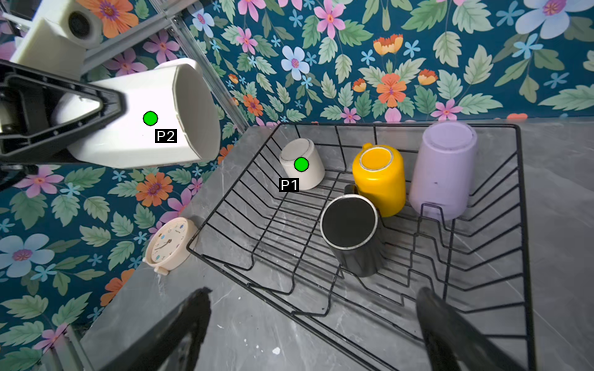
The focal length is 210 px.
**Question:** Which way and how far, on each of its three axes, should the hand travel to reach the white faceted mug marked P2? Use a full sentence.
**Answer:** The arm brings its fingertips to the white faceted mug marked P2 by translating the gripper 12.4 centimeters left, 5.4 centimeters up and 10.6 centimeters forward.

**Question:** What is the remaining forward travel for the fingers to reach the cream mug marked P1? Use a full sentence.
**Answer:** The axial distance from the jaws to the cream mug marked P1 is 33.5 centimeters.

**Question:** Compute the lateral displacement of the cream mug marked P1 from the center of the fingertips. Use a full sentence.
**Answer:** Compared with the fingertips, the cream mug marked P1 sits off to the side by 1.3 centimeters left.

